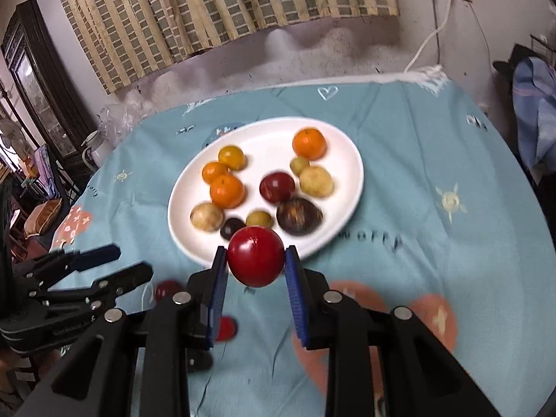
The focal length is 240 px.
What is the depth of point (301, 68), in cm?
90.6
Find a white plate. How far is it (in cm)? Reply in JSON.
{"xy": [264, 140], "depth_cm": 37.4}
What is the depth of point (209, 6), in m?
0.613
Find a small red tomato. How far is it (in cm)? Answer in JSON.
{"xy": [256, 250], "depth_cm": 11.0}
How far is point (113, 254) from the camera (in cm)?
20.2
